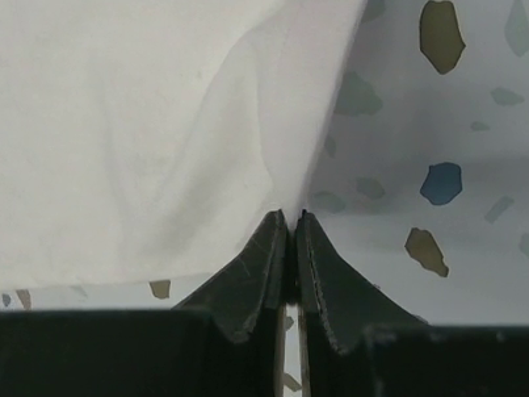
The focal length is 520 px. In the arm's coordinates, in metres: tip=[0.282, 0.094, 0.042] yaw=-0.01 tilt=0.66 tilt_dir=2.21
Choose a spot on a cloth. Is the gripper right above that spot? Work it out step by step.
Cloth: at (116, 20)
Going straight down, the gripper lands at: (334, 181)
Gap right in the picture: about -0.087 m
Gap up in the picture: about 0.050 m
Picture right, in the arm's axes = (cos(yaw), sin(yaw)) = (cos(-0.01), sin(-0.01)) = (1.000, -0.010)
Picture up, in the arm's axes = (-sin(yaw), cos(yaw)) = (0.010, 1.000)
Move = gap right * picture right + gap up * picture up = -0.087 * (1.000, -0.010) + 0.050 * (0.010, 1.000) = (-0.086, 0.051) m
Target = tip + move = (0.282, 0.094) + (-0.086, 0.051) = (0.196, 0.145) m
Length of the move = sqrt((-0.086)^2 + 0.051^2) = 0.100 m
Lined up (within 0.02 m)? 0.100 >= 0.02, so no
